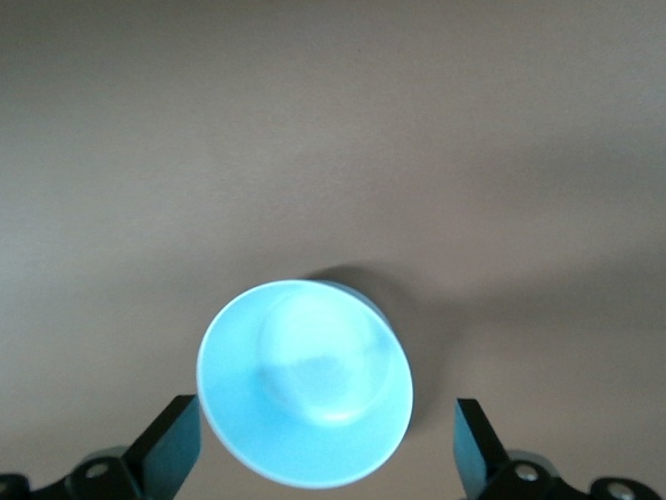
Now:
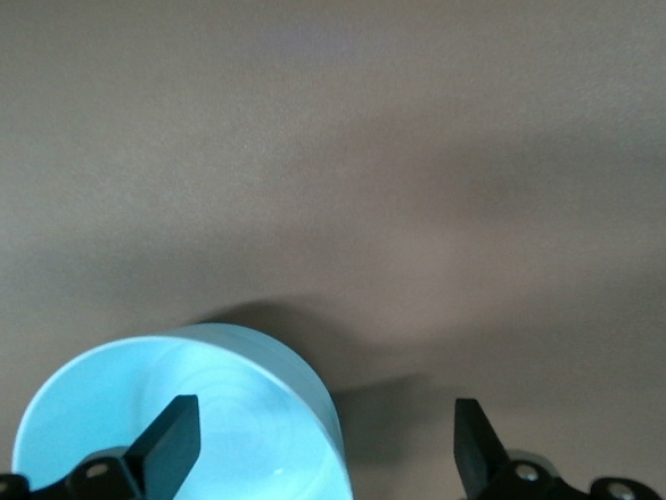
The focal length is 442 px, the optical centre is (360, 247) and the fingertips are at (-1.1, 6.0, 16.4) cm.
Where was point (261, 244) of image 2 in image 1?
[343, 226]
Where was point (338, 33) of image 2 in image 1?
[393, 84]
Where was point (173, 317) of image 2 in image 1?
[283, 276]
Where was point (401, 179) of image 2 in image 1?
[438, 180]
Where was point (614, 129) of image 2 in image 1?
[611, 140]
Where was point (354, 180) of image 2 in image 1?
[405, 182]
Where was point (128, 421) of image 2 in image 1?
[252, 354]
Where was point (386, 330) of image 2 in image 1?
[435, 287]
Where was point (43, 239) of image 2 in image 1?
[195, 228]
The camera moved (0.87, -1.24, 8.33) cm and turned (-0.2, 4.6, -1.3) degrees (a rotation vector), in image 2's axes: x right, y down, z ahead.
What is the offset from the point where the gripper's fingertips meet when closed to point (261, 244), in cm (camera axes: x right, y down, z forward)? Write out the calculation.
Match in image 1: (343, 226)
Lens distortion: small
Without the rotation = (343, 226) rotated by (0.2, -4.6, 1.3) degrees = (308, 224)
Disparity in x = 308 - 261 = 47 px
Pixels from centre = 308 - 360 = -52 px
Depth = (focal length × move right - pixels from centre × move ahead) / disparity = (442 × 0.87 - (-52) × 8.33) / 47 = (384.54 - (-433.16)) / 47 = 817.7 / 47 = 17.4 cm
Right of the camera = (x - centre x) × depth / focal length = (261 - 360) × 17.4 / 442 = -3.9 cm
Down from the camera = (y - centre y) × depth / focal length = (244 - 247) × 17.4 / 442 = -0.1 cm
Offset = (right, down, depth) - fingertips = (-3.9, -0.1, 17.4) - (-1.1, 6.0, 16.4) = (-2.8, -6.1, 1.0) cm
Between the fingers? no
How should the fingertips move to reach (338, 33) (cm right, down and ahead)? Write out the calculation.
Match in image 1: (393, 84)
Lens distortion: small
Without the rotation = (393, 84) rotated by (0.2, -4.6, 1.3) degrees = (361, 83)
Disparity in y = 83 - 33 = 50 px
Pixels from centre = 83 - 247 = -164 px
Depth = (focal length × move down - pixels from centre × move ahead) / disparity = (442 × (-1.24) - (-164) × 8.33) / 50 = (-548.08 - (-1366.12)) / 50 = 818.04 / 50 = 16.4 cm
Right of the camera = (x - centre x) × depth / focal length = (338 - 360) × 16.4 / 442 = -0.8 cm
Down from the camera = (y - centre y) × depth / focal length = (33 - 247) × 16.4 / 442 = -7.9 cm
Offset = (right, down, depth) - fingertips = (-0.8, -7.9, 16.4) - (-1.1, 6.0, 16.4) = (0.3, -13.9, 0.0) cm
Between the fingers? no
